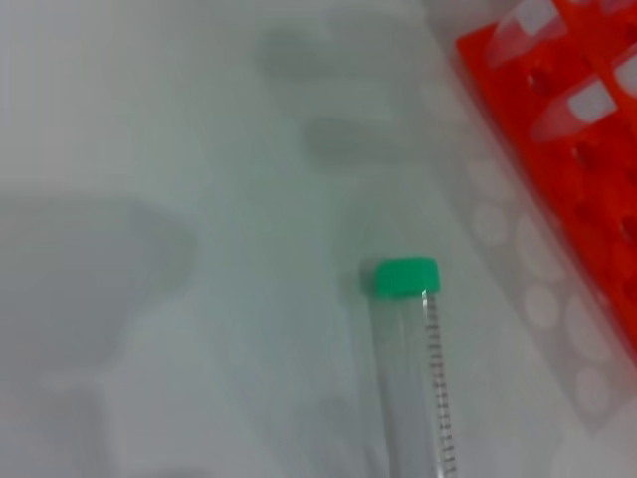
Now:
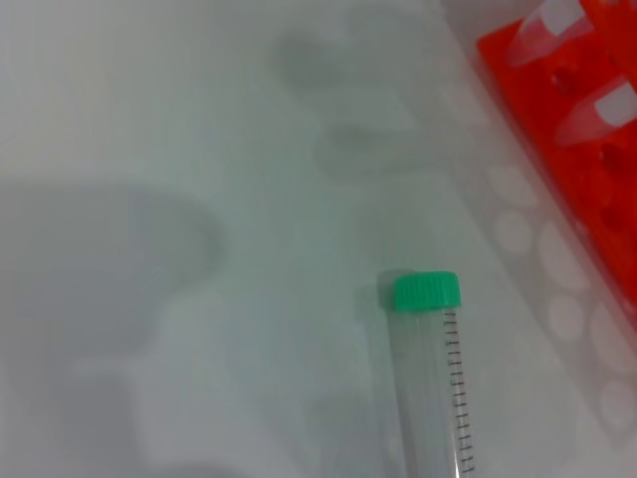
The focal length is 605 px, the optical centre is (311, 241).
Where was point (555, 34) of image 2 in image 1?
[531, 34]
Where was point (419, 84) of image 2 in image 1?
[401, 80]
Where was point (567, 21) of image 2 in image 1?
[542, 20]
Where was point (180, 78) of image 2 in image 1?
[169, 68]
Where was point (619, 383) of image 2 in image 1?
[593, 371]
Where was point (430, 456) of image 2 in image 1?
[410, 437]
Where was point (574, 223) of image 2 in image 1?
[549, 217]
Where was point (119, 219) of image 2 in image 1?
[108, 202]
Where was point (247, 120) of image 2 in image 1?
[234, 111]
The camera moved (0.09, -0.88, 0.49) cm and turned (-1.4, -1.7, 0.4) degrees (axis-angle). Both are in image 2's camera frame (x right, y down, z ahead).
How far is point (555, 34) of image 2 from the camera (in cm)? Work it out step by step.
Same point in image 1: (531, 34)
Lens distortion: small
With the camera's turn undone = (531, 34) rotated by (1.4, 1.7, -0.4) degrees = (552, 13)
Disparity in y = 13 - 34 = -21 px
Pixels from centre = 13 - 241 = -228 px
Depth = (focal length · move down - pixels from centre · move ahead) / disparity = (605 · (-0.88) - (-228) · 0.49) / (-21) = (-532.4 - (-111.72)) / (-21) = -420.68 / (-21) = 20.0 cm
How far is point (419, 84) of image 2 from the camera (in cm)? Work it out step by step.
Same point in image 1: (401, 80)
Lens distortion: small
With the camera's turn undone = (401, 80) rotated by (1.4, 1.7, -0.4) degrees = (419, 63)
Disparity in y = 63 - 84 = -21 px
Pixels from centre = 63 - 241 = -178 px
Depth = (focal length · move down - pixels from centre · move ahead) / disparity = (605 · (-0.88) - (-178) · 0.49) / (-21) = (-532.4 - (-87.22)) / (-21) = -445.18 / (-21) = 21.2 cm
